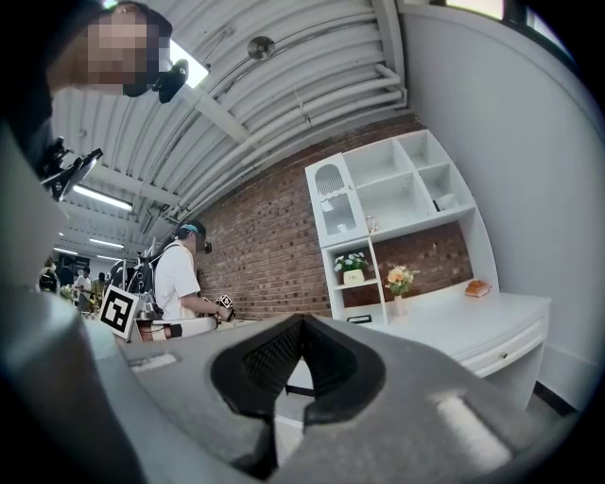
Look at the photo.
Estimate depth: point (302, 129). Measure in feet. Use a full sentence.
The z-distance from the camera to point (302, 129) is 4.1 feet.

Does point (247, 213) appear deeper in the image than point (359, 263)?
yes

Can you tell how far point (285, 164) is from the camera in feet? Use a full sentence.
From where the picture was taken, point (285, 164) is about 5.3 feet away.

